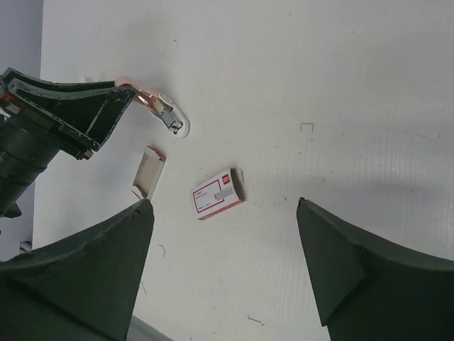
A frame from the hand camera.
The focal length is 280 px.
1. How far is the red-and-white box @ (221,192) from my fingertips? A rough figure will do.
I'd put it at 16 centimeters.
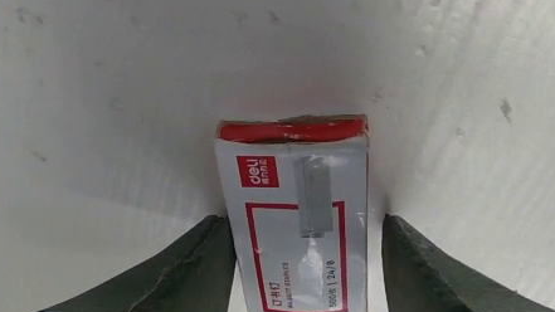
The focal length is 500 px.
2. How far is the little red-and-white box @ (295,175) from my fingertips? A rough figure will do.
I'd put it at 3 centimeters.
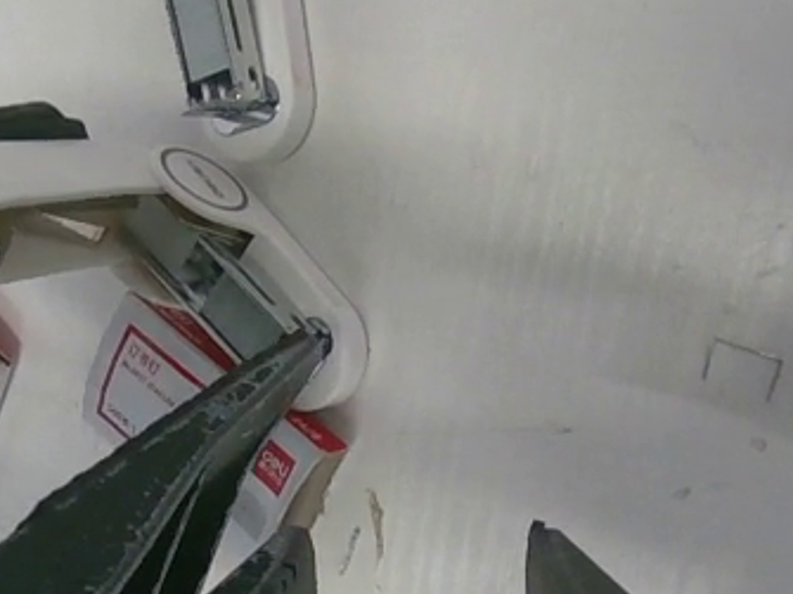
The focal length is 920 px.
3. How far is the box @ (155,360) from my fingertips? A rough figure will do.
I'd put it at 10 centimeters.
